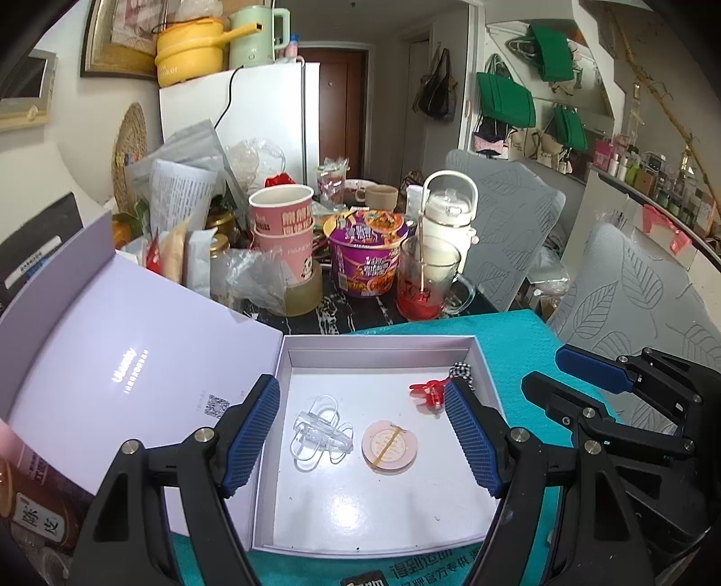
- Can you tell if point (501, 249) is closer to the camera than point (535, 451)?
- Nope.
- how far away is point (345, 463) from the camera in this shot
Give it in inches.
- Approx. 9.5 inches.
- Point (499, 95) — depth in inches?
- Approx. 45.1 inches.
